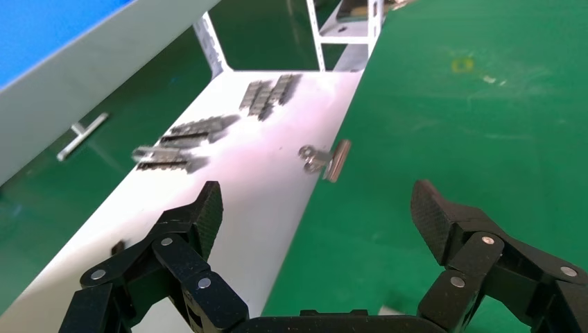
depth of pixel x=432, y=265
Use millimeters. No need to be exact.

Roughly 280mm.

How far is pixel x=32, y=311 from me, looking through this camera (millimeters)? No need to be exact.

Approximately 406mm.

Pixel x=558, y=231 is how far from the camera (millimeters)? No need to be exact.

Maybe 277mm.

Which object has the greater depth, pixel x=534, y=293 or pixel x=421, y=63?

I'd go with pixel x=421, y=63.

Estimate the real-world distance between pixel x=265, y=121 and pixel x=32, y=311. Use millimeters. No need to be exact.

Roughly 460mm.

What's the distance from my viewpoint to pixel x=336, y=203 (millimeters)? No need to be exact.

345mm.

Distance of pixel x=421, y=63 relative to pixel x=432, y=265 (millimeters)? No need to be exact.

Close to 337mm.

